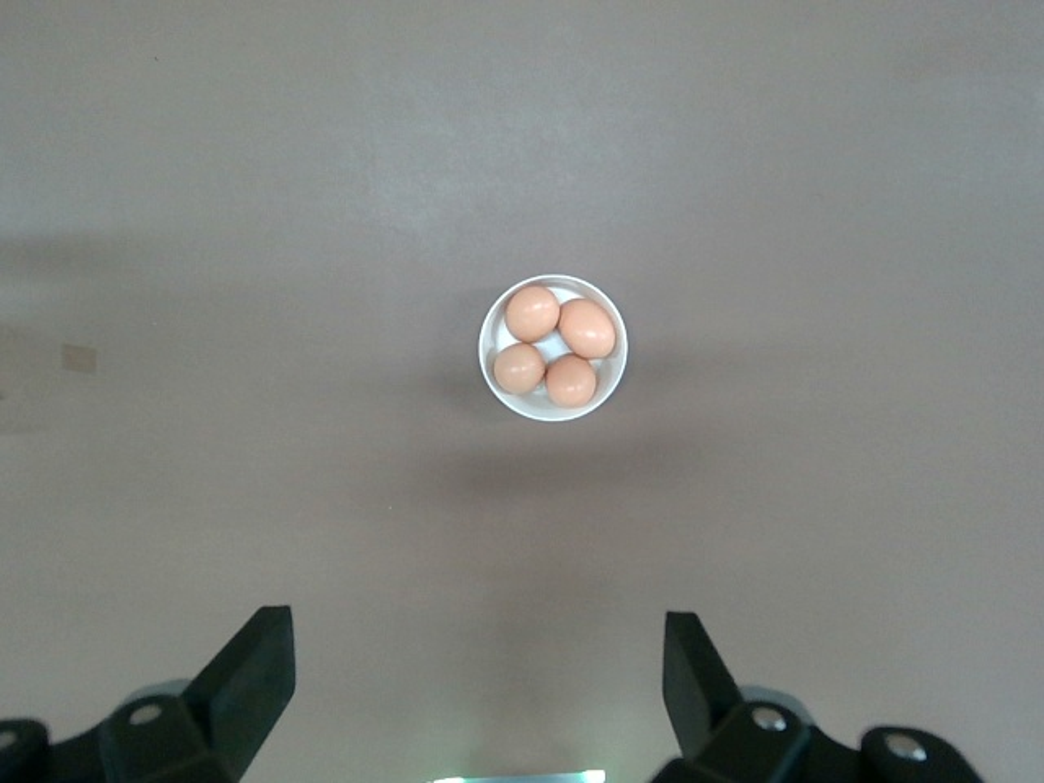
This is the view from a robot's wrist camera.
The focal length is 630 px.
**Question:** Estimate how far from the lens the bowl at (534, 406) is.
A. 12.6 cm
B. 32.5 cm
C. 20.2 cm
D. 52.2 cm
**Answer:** D

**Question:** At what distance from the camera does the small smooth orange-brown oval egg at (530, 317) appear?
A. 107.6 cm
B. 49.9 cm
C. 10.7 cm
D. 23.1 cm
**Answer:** B

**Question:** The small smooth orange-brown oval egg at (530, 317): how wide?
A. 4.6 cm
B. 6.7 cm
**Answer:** A

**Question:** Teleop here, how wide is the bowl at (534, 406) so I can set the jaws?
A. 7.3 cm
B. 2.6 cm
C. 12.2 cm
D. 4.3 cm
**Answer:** C

